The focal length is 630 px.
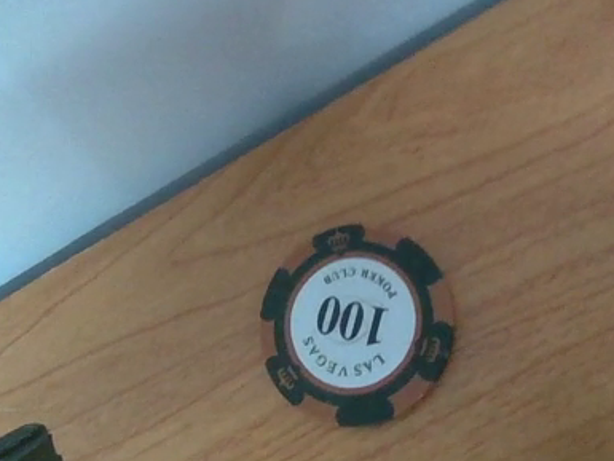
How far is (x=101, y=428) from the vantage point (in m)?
0.139

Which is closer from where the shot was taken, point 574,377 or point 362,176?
point 574,377

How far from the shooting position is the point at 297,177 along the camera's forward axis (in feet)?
0.458

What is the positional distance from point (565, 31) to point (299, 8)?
55 millimetres

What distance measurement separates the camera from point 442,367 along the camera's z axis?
0.374 feet

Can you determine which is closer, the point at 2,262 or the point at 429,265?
the point at 429,265

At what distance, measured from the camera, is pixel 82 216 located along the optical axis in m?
0.156

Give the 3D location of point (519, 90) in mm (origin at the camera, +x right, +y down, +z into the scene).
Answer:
(44, -29, 126)

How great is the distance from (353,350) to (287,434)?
0.070 feet

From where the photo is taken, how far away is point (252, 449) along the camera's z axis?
125 mm

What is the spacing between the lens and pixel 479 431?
0.110 m

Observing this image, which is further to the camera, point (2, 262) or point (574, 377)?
point (2, 262)

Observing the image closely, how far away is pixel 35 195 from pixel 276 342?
6.6cm

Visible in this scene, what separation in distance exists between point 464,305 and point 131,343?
0.075 metres

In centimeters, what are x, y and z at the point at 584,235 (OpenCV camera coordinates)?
(5.2, 0.1, 11.3)

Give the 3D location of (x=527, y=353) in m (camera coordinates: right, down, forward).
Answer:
(0.040, 0.022, 0.111)

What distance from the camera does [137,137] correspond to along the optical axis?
0.465ft

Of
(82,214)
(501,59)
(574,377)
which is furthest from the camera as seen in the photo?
(82,214)

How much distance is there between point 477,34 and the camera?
0.437 ft

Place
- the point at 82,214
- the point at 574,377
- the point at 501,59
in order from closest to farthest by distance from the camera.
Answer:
the point at 574,377 < the point at 501,59 < the point at 82,214

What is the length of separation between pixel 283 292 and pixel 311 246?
0.011m

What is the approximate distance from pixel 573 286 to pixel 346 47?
0.071m

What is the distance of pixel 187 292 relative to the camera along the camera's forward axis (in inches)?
5.56
